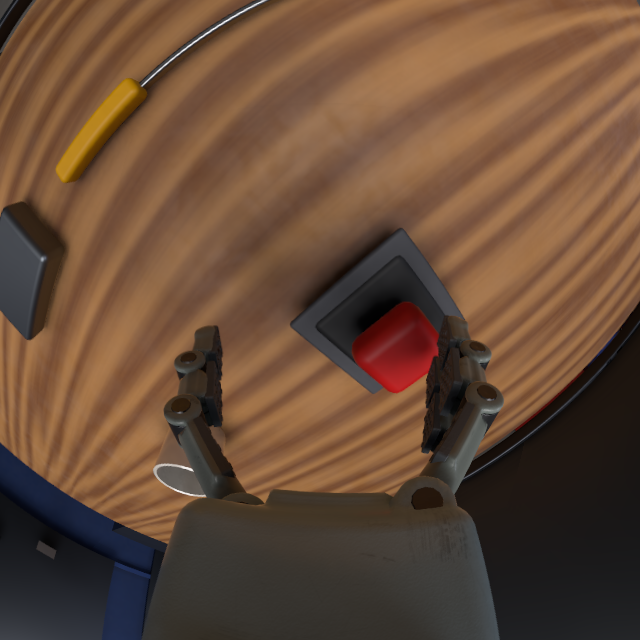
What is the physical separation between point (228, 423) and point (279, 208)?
244mm

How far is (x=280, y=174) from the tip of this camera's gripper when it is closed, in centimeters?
12.6

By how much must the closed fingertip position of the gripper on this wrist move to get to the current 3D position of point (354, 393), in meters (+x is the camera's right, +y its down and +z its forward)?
(0.032, 0.065, 0.141)

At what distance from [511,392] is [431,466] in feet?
1.19

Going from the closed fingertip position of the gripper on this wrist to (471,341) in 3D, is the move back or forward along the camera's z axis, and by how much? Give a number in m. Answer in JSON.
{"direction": "back", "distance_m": 0.036}

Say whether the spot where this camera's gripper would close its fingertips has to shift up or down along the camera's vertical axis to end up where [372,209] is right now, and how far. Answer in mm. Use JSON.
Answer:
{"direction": "up", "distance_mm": 97}

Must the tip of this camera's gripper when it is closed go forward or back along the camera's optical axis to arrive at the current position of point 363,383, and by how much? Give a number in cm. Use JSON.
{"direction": "forward", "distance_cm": 9.7}

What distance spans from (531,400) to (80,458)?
2.736ft

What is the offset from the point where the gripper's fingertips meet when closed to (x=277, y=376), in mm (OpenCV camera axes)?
(-47, 42, 121)

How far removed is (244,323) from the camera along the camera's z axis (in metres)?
0.23

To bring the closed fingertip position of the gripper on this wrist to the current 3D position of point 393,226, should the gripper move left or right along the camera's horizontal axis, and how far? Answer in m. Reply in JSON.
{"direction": "right", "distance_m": 0.052}

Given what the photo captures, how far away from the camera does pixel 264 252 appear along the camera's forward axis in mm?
205

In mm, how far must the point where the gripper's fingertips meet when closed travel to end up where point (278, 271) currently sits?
93

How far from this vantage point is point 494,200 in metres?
0.19

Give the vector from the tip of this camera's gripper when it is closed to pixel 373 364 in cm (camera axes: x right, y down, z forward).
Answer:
(2.9, 1.5, 2.6)

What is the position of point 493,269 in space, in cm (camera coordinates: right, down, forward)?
(16.6, -4.8, 22.5)

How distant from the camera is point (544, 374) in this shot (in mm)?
315

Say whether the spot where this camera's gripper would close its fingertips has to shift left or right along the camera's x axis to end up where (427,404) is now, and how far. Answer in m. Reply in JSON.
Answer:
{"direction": "right", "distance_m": 0.051}

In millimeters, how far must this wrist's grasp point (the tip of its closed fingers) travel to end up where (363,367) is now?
42

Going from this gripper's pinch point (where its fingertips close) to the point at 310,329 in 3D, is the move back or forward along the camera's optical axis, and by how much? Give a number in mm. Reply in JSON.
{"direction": "forward", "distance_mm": 64}
